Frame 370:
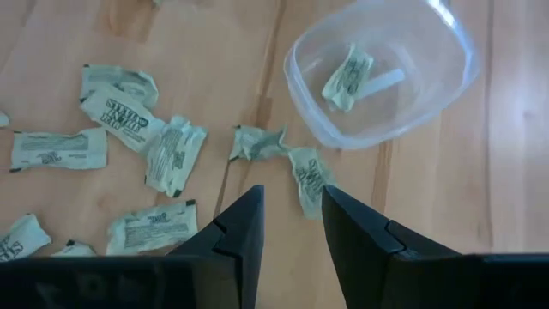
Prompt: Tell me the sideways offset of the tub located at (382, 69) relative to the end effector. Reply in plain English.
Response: In the left-right direction, the tub located at (382, 69) is displaced from the claw by 8.8 cm right.

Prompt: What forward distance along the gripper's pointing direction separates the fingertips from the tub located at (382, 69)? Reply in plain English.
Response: In the pointing direction, the distance still to close between the jaws and the tub located at (382, 69) is 16.6 cm.

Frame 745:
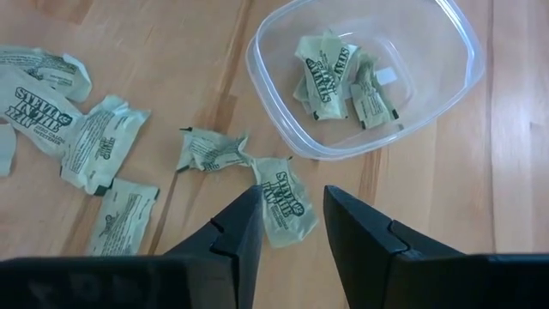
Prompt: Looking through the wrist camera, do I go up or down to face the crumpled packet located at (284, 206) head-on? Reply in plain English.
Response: Per the wrist feed, pointing the jaws at the crumpled packet located at (284, 206) needs a move down.

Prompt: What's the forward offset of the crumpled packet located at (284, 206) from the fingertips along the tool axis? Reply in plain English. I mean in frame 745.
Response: Along where the gripper points, the separation between its tips and the crumpled packet located at (284, 206) is 5.3 cm.

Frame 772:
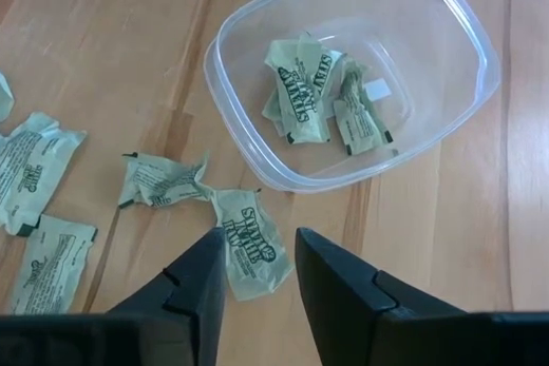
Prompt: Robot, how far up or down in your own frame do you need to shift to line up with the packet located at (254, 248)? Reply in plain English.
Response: The TCP, moving up or down in the tool frame to center on the packet located at (254, 248), needs to go 3.2 cm down.

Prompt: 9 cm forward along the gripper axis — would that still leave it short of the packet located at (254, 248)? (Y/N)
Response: N

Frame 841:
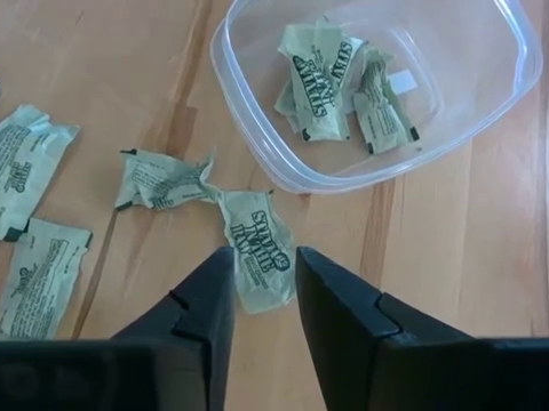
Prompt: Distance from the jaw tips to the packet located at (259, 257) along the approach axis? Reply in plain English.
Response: The fingertips would come level with the packet located at (259, 257) after a forward move of 5.2 cm.

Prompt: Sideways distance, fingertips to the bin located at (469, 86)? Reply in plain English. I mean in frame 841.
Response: Lining my fingers up with the bin located at (469, 86) takes a sideways move of 12.4 cm right.

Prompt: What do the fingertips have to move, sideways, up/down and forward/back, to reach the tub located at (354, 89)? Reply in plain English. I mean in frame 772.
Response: My fingers reach the tub located at (354, 89) once I move 5.7 cm right, 4.0 cm up and 10.8 cm forward.

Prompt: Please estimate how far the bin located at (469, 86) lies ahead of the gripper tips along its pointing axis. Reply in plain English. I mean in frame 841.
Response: Along the gripper's pointing direction, the bin located at (469, 86) lies ahead of the fingertips by 13.0 cm.

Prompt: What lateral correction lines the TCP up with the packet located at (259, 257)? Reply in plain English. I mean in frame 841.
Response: Lining my fingers up with the packet located at (259, 257) takes a sideways move of 0.1 cm left.

